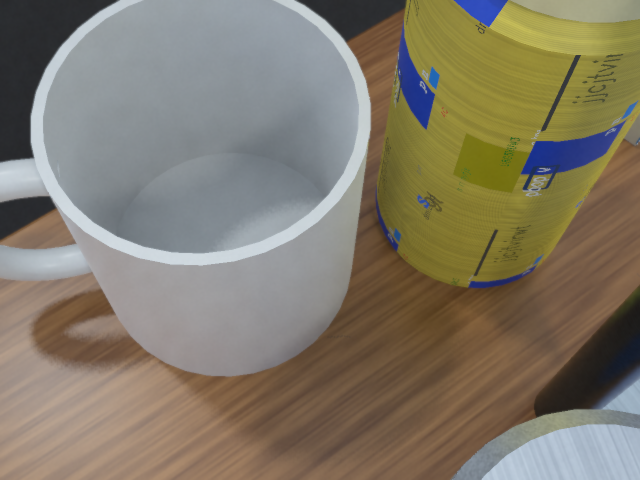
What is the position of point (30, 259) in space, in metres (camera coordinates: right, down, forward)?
(-0.089, 0.006, 0.264)

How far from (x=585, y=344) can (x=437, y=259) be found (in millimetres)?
61

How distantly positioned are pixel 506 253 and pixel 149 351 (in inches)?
4.67

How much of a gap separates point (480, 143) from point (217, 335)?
91 millimetres

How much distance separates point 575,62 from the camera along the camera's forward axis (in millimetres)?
177

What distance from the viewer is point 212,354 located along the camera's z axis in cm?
25.9

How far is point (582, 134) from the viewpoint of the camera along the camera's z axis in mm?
204

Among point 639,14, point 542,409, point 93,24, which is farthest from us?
point 542,409

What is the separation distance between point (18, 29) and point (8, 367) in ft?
1.31

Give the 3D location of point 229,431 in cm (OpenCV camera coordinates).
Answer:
(-2.9, 6.1, 27.2)

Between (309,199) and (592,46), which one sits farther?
(309,199)

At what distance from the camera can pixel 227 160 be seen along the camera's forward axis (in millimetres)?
310

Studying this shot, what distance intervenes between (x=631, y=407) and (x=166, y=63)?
0.590 feet

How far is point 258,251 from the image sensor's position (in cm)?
20.0

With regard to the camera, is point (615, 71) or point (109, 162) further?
point (109, 162)

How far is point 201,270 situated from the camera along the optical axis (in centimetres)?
20.1

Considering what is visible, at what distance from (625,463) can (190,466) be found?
147 mm

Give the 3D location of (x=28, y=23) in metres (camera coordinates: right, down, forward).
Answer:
(-0.208, -0.155, 0.613)

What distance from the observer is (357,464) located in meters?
0.27

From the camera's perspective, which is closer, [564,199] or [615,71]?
[615,71]

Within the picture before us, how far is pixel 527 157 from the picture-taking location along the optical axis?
21.2 cm

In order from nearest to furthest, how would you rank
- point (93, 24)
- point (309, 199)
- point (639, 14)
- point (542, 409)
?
point (639, 14)
point (93, 24)
point (542, 409)
point (309, 199)

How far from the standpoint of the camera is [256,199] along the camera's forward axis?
11.93 inches
